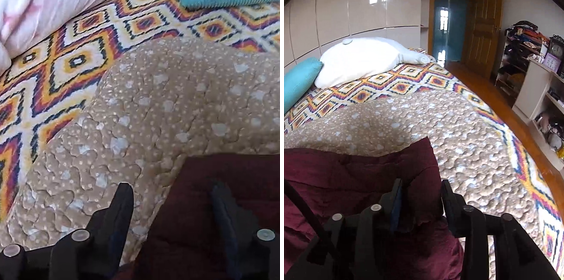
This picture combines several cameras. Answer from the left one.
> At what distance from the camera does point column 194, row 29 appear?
37.2 cm.
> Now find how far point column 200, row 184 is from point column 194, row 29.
30.3 cm.
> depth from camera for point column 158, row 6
45.7 cm.
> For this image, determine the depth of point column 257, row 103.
24.0 cm.
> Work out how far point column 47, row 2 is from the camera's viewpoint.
34.6 cm.
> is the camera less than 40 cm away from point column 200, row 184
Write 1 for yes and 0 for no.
1
